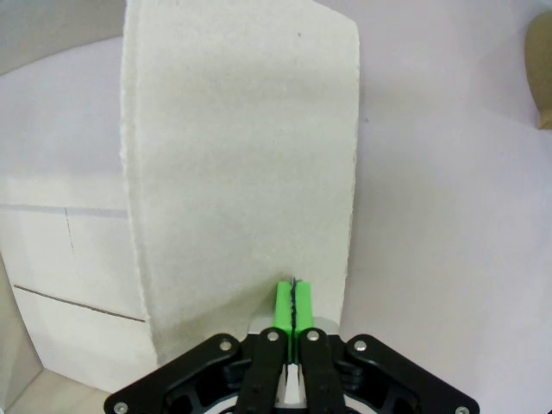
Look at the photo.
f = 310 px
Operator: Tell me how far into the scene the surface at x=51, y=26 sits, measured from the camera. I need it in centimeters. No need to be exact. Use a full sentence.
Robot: Relative to the camera, the surface at x=51, y=26 sits at a depth of 18 cm.
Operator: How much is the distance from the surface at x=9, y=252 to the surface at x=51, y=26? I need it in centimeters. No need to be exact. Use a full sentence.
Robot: Between the surface at x=9, y=252 and the surface at x=51, y=26, the distance is 23 cm.
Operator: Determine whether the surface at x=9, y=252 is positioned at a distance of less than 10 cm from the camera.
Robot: no
